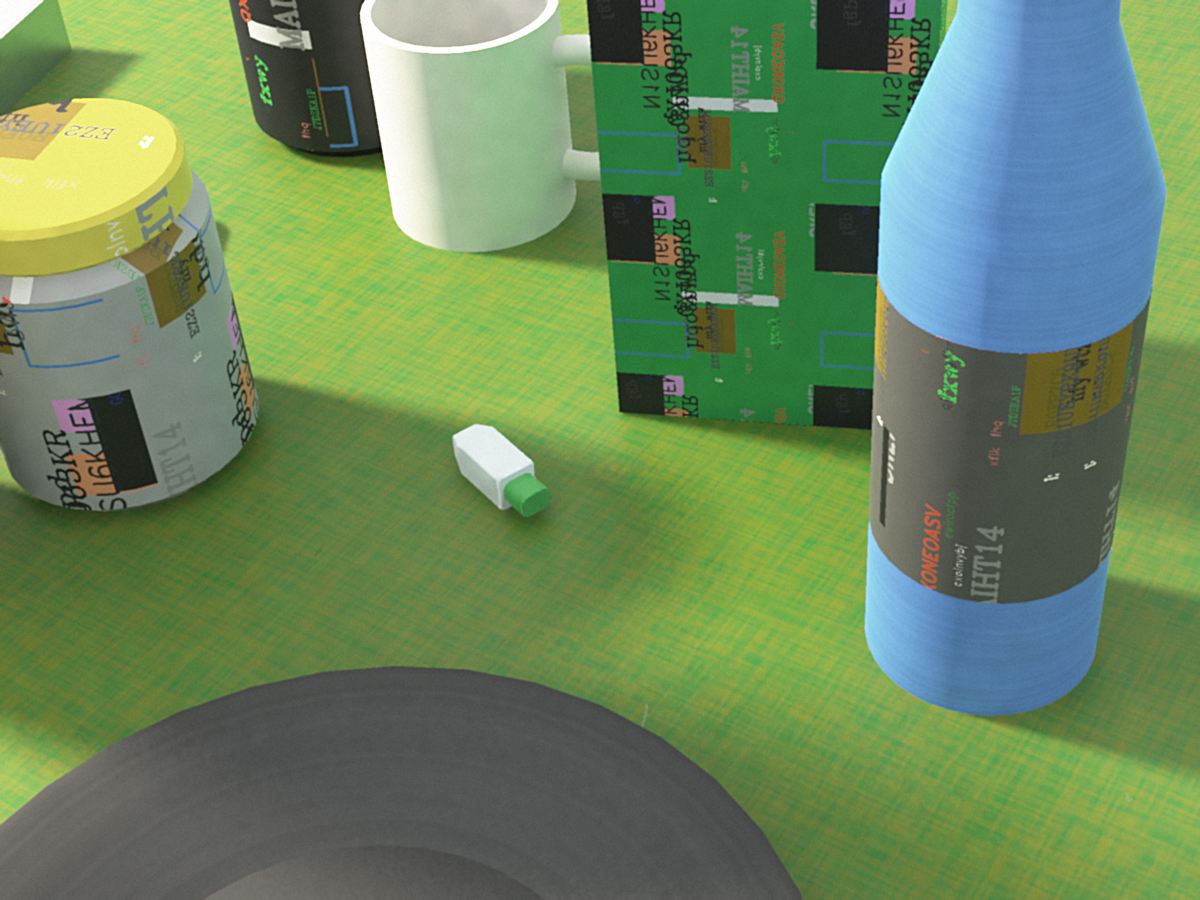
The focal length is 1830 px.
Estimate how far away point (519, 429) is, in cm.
55.9
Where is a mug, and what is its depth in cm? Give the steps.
Location: (476, 118)
Edge pixels: (380, 129), (568, 114)
Span in pixels = sqrt((568 - 380)**2 + (129 - 114)**2) = 189 px
True span ~ 6.4 cm
Distance from the camera = focal length * true span / span in pixels = 1830 * 6.4 / 189 = 62.0 cm
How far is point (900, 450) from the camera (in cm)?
42.3
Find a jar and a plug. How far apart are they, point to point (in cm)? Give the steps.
Jar: pixel (113, 311), depth ~ 49.4 cm
Plug: pixel (499, 470), depth ~ 52.6 cm
Difference across the image ~ 11.1 cm
Depth difference = 52.6 - 49.4 = 3.2 cm
Distance = sqrt(difference across the image**2 + depth difference**2) = sqrt(11.1**2 + 3.2**2) = 11.6 cm
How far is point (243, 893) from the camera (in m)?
0.430
